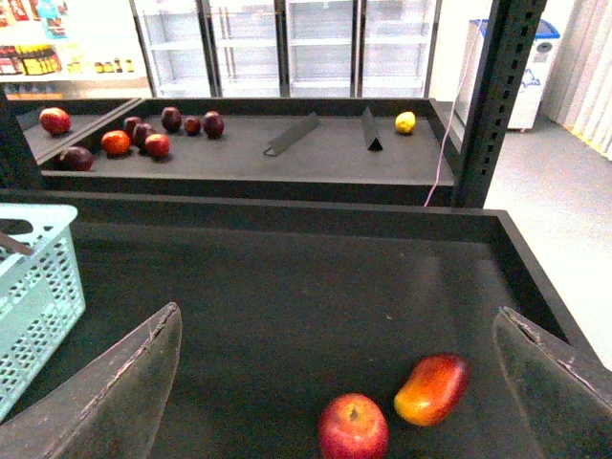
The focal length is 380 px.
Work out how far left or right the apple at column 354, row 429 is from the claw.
4.3 centimeters right
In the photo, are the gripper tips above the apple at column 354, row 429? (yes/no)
Yes
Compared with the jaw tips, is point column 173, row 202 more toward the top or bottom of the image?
Top
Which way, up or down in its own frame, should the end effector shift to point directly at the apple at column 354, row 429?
Down
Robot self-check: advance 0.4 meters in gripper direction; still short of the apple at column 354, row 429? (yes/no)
No
